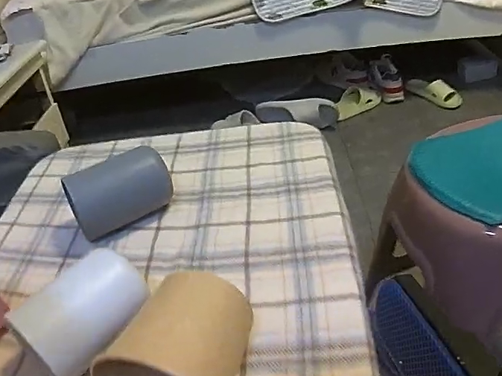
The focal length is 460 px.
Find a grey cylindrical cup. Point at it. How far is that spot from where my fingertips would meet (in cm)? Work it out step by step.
Where the fingertips would meet: at (190, 267), depth ≈ 12.9 cm
Grey cylindrical cup: at (118, 192), depth ≈ 44.5 cm
Forward = object depth − fingertip depth = 44.5 − 12.9 = 31.6 cm
Right of the fingertips ≈ -6.9 cm
Down from the fingertips ≈ 1.4 cm
Distance = √(forward² + right² + down²) = √(31.6² + (-6.9)² + 1.4²) = 32.4 cm
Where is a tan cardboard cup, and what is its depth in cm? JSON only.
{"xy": [177, 356], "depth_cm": 23.5}
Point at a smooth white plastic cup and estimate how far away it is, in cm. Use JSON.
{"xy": [80, 326], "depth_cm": 29.8}
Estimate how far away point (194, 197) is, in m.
0.50
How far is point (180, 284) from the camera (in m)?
0.29
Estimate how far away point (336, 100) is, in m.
1.64
